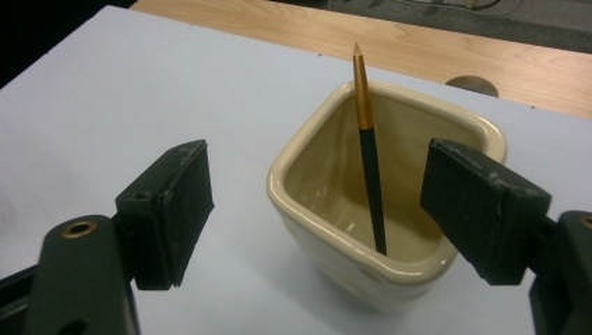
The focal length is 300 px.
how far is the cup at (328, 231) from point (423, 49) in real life 12 inches
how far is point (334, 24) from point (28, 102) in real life 16 inches
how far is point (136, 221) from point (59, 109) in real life 16 inches
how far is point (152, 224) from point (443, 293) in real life 7 inches
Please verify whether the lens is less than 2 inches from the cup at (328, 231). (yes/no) no
